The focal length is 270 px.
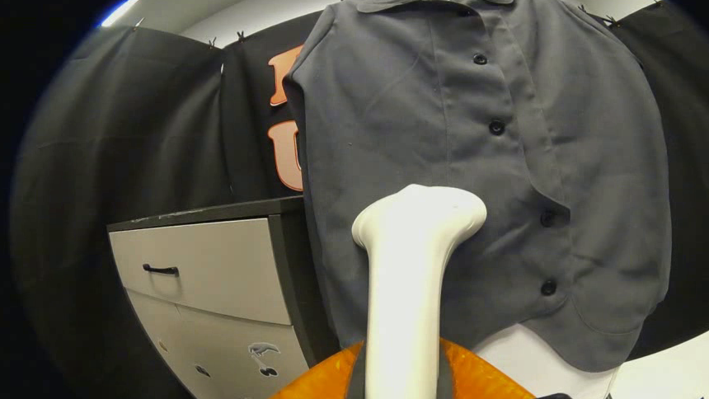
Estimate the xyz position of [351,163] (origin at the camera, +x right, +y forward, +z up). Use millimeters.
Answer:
(-4, 270, 41)

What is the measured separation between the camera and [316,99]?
272mm

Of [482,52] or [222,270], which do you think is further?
[222,270]

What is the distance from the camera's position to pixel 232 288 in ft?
1.036

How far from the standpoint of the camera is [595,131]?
18.7 cm

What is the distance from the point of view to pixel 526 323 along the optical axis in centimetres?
20.1

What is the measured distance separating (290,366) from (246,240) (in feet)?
0.690

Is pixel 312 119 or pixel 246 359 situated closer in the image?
pixel 312 119

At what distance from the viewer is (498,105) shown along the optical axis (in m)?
0.225

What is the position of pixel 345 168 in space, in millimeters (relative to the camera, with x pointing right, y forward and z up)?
(-10, 269, 36)

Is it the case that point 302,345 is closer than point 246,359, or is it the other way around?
point 302,345

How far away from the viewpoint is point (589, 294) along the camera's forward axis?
0.567 feet

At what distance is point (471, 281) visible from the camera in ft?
0.738

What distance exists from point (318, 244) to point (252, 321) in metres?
0.170

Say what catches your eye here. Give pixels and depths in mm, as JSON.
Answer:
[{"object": "white garment steamer", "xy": [404, 321], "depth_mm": 109}, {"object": "grey shirt", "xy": [441, 132], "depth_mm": 248}, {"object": "drawer cabinet", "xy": [210, 288], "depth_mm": 334}]

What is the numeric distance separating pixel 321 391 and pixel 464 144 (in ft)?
0.812

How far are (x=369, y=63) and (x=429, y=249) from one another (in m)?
0.259

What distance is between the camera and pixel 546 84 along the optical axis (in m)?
0.209
